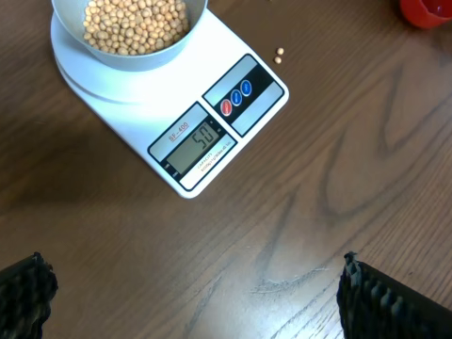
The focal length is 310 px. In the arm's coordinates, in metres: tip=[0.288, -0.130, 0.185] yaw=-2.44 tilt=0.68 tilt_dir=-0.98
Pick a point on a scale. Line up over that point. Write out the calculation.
Scale: at (187, 109)
Going straight down, the gripper lands at: (179, 251)
Offset right in the picture ≈ 0.005 m
Offset up in the picture ≈ 0.128 m
Picture right, in the arm's axes = (cos(yaw), sin(yaw)) = (cos(-2.44), sin(-2.44)) = (-0.764, -0.645)
Picture up, in the arm's axes = (-sin(yaw), cos(yaw)) = (0.645, -0.764)
Move = offset right × picture right + offset up × picture up = 0.005 × (-0.764, -0.645) + 0.128 × (0.645, -0.764) = (0.079, -0.101) m
Goal = tip + move = (0.288, -0.130) + (0.079, -0.101) = (0.367, -0.231) m
Distance to move = √(0.079² + (-0.101)²) = 0.128 m
Lined up before the move (within 0.02 m)? 0.128 ≥ 0.02, so no
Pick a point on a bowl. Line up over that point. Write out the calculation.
Bowl: at (114, 60)
Going straight down, the gripper lands at: (179, 251)
Offset right in the picture ≈ -0.054 m
Offset up in the picture ≈ 0.142 m
Picture right, in the arm's axes = (cos(yaw), sin(yaw)) = (cos(-2.44), sin(-2.44)) = (-0.764, -0.645)
Picture up, in the arm's axes = (-sin(yaw), cos(yaw)) = (0.645, -0.764)
Move = offset right × picture right + offset up × picture up = -0.054 × (-0.764, -0.645) + 0.142 × (0.645, -0.764) = (0.133, -0.074) m
Goal = tip + move = (0.288, -0.130) + (0.133, -0.074) = (0.421, -0.204) m
Distance to move = √(0.133² + (-0.074)²) = 0.152 m
Lined up before the move (within 0.02 m)? 0.152 ≥ 0.02, so no
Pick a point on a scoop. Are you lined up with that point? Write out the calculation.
Scoop: at (427, 13)
Going straight down, the gripper lands at: (179, 251)
Offset right in the picture ≈ 0.260 m
Offset up in the picture ≈ 0.246 m
Picture right, in the arm's axes = (cos(yaw), sin(yaw)) = (cos(-2.44), sin(-2.44)) = (-0.764, -0.645)
Picture up, in the arm's axes = (-sin(yaw), cos(yaw)) = (0.645, -0.764)
Move = offset right × picture right + offset up × picture up = 0.260 × (-0.764, -0.645) + 0.246 × (0.645, -0.764) = (-0.040, -0.356) m
Goal = tip + move = (0.288, -0.130) + (-0.040, -0.356) = (0.248, -0.486) m
Distance to move = √((-0.040)² + (-0.356)²) = 0.358 m
Lined up (within 0.02 m)? 0.358 ≥ 0.02, so no
